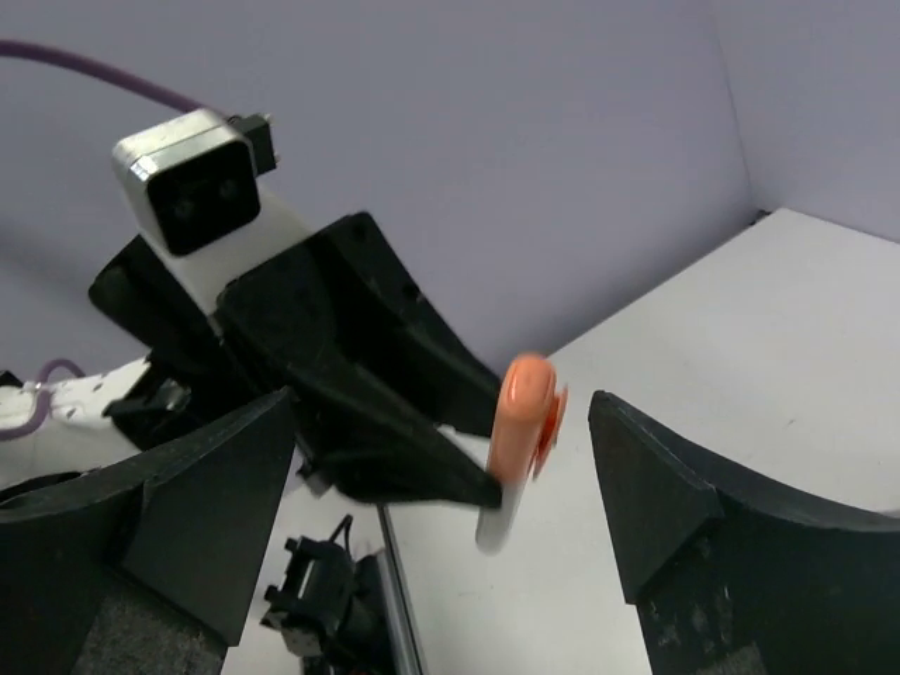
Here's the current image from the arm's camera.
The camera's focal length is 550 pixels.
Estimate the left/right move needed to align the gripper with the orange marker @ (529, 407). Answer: Right 0.024m.
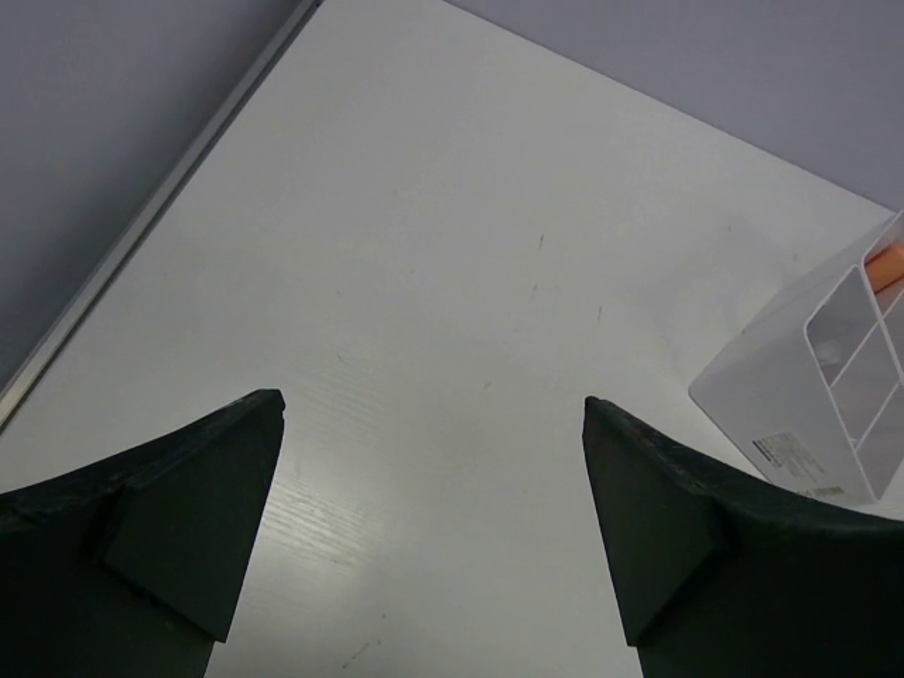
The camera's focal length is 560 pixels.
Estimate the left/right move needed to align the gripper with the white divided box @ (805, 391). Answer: Right 0.258m.
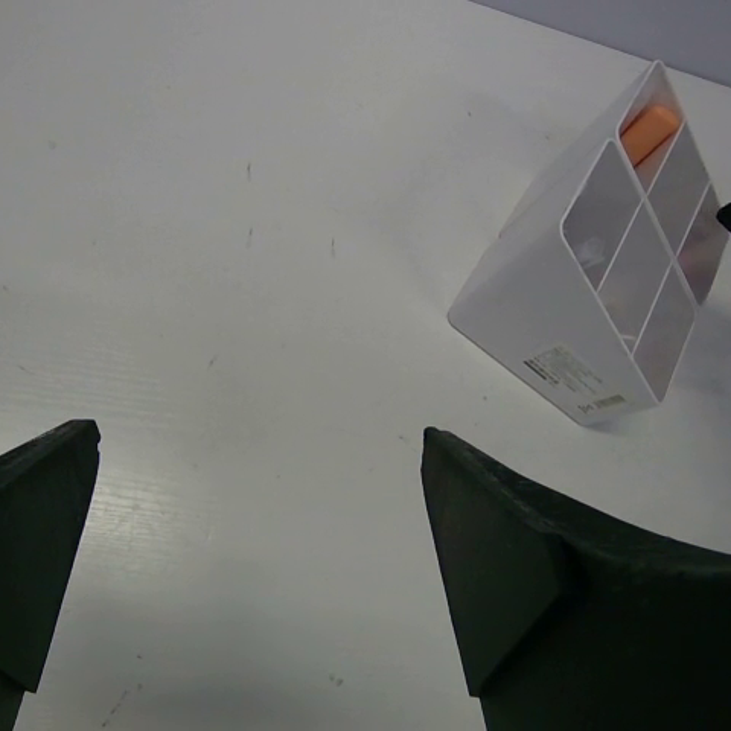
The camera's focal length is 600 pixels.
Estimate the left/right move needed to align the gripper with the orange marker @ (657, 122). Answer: Right 0.275m.
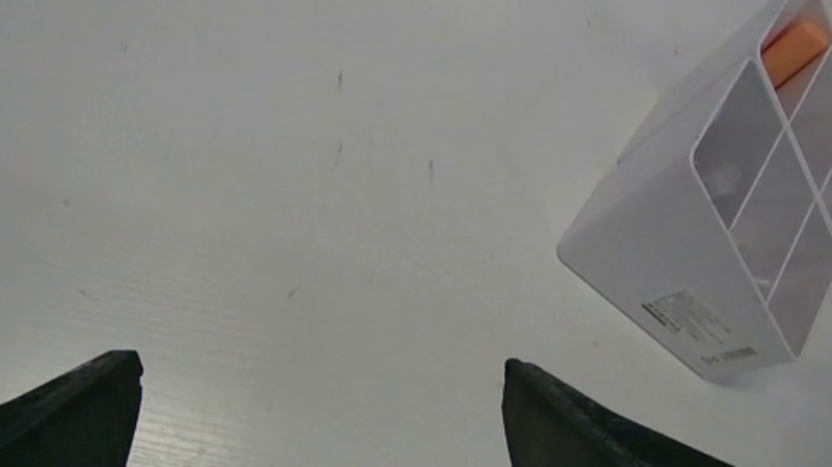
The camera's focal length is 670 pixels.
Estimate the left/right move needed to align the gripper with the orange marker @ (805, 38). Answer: Right 0.297m.
